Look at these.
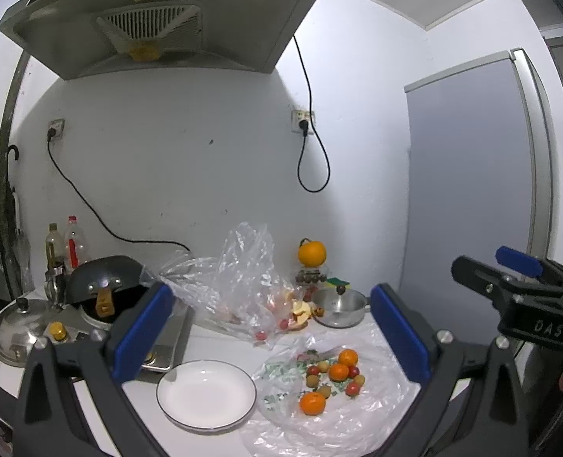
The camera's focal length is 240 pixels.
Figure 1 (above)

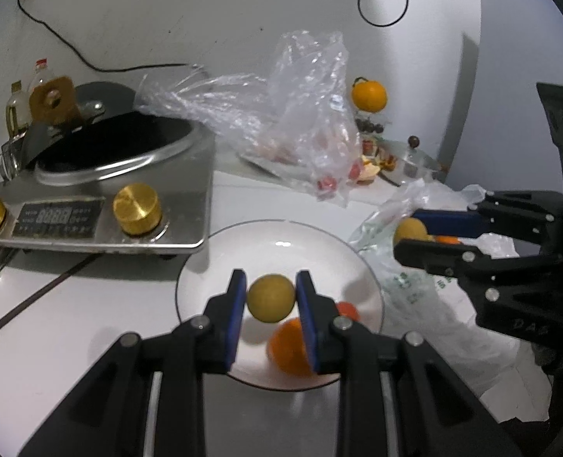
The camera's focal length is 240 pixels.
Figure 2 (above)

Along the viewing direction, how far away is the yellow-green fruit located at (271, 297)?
109 mm
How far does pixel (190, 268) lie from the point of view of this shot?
196 mm
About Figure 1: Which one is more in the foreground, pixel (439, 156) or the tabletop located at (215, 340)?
the tabletop located at (215, 340)
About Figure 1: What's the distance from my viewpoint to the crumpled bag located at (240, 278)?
534 mm
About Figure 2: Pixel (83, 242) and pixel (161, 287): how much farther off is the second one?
56 mm
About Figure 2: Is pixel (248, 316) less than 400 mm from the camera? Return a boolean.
true
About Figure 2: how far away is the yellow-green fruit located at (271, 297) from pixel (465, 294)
290 mm
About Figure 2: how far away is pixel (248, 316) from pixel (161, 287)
90 mm
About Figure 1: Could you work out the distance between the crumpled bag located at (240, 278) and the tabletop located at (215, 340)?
179 mm
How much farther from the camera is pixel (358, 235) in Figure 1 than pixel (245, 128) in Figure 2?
605 mm
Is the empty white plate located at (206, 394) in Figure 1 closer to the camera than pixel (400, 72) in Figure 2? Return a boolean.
true
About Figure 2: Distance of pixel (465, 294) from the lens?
241 mm
